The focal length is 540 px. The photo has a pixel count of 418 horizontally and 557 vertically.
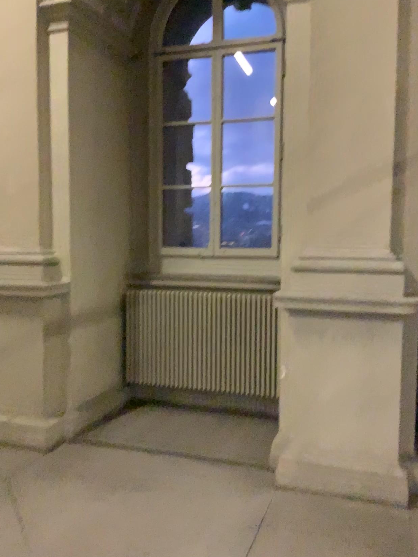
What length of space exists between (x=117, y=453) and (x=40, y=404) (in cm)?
73

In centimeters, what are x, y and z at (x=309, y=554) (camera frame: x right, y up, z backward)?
(54, -149, -294)

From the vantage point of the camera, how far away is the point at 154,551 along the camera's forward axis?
2934mm

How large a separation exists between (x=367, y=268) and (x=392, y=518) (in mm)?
1548

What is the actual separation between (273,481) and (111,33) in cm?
389

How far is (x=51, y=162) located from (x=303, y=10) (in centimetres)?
223

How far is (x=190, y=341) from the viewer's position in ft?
16.3

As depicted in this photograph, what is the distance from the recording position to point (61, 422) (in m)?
4.41

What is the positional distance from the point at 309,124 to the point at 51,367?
275 cm

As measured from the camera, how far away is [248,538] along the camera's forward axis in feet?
10.1

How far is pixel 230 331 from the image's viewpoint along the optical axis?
484 cm

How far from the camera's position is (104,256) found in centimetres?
495

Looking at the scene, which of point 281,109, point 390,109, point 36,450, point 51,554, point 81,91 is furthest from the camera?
point 81,91

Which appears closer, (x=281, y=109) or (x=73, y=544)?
(x=73, y=544)

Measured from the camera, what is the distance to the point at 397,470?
3.50 m

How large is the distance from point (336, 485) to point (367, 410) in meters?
0.54

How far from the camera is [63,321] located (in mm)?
4474

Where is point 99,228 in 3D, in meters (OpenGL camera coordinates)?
(-0.99, 0.45, -4.86)

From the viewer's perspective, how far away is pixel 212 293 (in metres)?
4.88

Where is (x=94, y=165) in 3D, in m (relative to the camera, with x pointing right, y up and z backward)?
(-1.02, 1.00, -4.74)

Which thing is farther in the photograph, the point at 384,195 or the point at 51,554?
the point at 384,195

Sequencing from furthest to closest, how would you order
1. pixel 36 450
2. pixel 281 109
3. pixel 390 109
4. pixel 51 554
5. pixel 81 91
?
1. pixel 81 91
2. pixel 36 450
3. pixel 281 109
4. pixel 390 109
5. pixel 51 554
